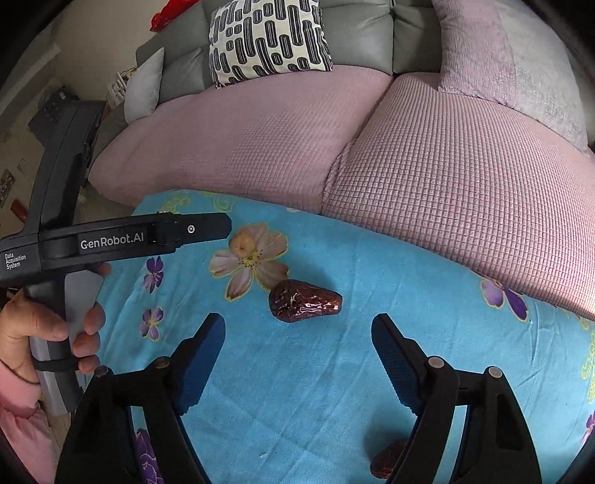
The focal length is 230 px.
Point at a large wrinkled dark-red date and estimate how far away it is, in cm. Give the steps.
Position in the image: (294, 299)
Endpoints: (269, 301), (341, 301)
Span in pixels = 341 − 269 = 72 px
Physical span ≈ 5.5 cm
Distance = focal length × physical span / span in pixels = 230 × 5.5 / 72 = 17.6 cm
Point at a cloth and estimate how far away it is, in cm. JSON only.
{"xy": [300, 402], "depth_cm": 15.0}
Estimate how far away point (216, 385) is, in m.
0.171
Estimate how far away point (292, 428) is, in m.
0.140
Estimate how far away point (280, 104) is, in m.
0.368
